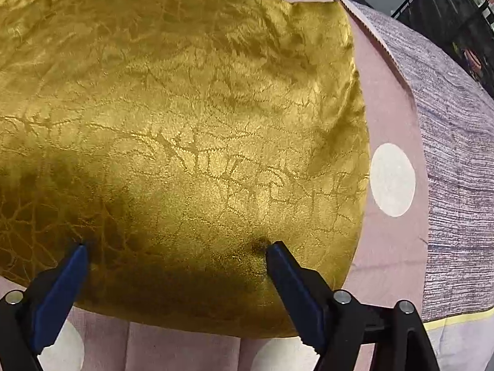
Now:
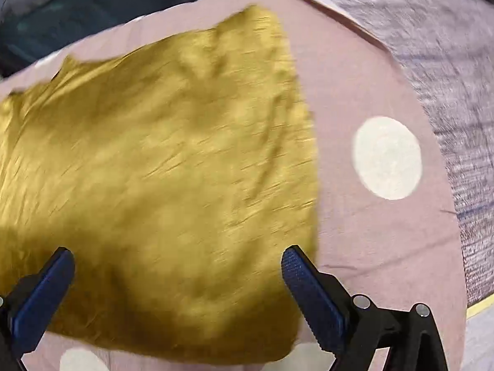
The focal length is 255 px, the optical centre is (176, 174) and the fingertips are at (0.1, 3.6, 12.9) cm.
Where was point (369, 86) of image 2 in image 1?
[391, 116]
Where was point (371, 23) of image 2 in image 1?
[402, 67]
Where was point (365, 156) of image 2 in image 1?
[377, 171]
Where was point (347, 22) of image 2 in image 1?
[387, 56]
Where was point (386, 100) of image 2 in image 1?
[400, 134]
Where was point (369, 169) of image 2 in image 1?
[378, 183]
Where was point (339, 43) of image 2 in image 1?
[375, 70]
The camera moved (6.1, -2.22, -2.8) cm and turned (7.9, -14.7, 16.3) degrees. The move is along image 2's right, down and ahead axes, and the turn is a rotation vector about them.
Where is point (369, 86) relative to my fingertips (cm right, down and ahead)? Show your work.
Same point in image 1: (391, 116)
Lens distortion: too large to triangulate
Depth by eye ≈ 15.5 cm
Right of the camera ≈ 15.9 cm
Down from the camera ≈ -7.2 cm
Offset = (right, down, depth) − fingertips = (15.9, -7.2, 15.5) − (0.1, 3.6, 12.9) = (15.8, -10.8, 2.6) cm
Would the fingertips close on that exact spot? no
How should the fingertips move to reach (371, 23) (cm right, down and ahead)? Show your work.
Same point in image 1: (402, 67)
Lens distortion: too large to triangulate
Depth by eye ≈ 15.4 cm
Right of the camera ≈ 18.3 cm
Down from the camera ≈ -14.2 cm
Offset = (right, down, depth) − fingertips = (18.3, -14.2, 15.4) − (0.1, 3.6, 12.9) = (18.2, -17.8, 2.5) cm
Would the fingertips close on that exact spot? no
